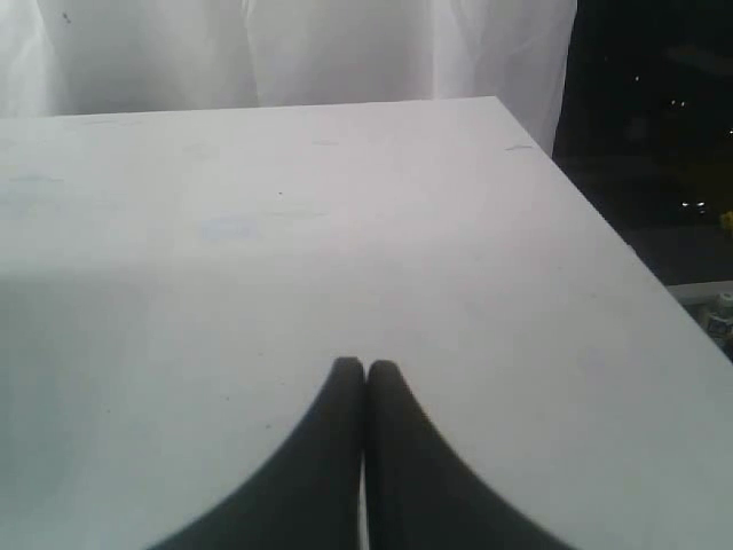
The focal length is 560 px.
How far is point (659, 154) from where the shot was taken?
79.92 inches

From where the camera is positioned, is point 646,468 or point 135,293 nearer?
point 646,468

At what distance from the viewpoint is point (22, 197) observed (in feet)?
1.720

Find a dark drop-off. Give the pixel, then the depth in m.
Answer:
(641, 149), 2.013 m

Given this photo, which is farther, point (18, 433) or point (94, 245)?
point (94, 245)

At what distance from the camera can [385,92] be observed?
0.799m

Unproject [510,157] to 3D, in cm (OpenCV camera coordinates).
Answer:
(14.8, -9.7, 57.7)

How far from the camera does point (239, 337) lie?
1.179 feet

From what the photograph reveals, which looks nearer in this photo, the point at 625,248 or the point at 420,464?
the point at 420,464

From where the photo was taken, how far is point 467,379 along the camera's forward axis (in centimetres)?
32.5

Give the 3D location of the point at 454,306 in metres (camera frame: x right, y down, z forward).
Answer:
(0.060, 0.037, 0.380)

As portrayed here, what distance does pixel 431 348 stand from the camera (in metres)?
0.346

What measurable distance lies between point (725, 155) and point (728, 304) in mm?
1467

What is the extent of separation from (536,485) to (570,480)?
0.055 ft

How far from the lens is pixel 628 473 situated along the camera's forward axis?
0.273 metres

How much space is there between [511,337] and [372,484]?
277mm

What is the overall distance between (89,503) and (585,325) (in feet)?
0.963

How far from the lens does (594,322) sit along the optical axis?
0.364m
